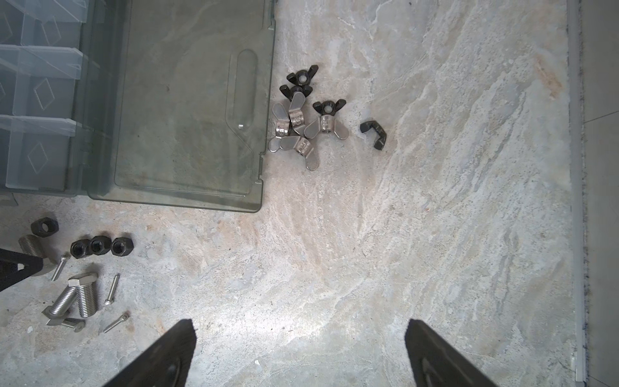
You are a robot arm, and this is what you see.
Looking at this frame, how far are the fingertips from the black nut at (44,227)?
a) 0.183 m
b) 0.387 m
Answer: b) 0.387 m
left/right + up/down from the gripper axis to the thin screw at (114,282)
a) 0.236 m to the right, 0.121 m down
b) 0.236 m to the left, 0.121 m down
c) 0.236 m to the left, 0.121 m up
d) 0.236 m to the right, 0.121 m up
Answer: b) 0.236 m to the left, 0.121 m down
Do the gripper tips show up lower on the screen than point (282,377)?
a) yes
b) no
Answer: b) no
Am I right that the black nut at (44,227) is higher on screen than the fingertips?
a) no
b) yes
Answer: b) yes
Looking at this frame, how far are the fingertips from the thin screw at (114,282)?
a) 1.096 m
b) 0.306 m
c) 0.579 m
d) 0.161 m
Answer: b) 0.306 m
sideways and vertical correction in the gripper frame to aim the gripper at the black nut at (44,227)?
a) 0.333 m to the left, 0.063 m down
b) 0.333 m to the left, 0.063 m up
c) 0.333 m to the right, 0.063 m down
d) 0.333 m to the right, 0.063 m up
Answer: a) 0.333 m to the left, 0.063 m down
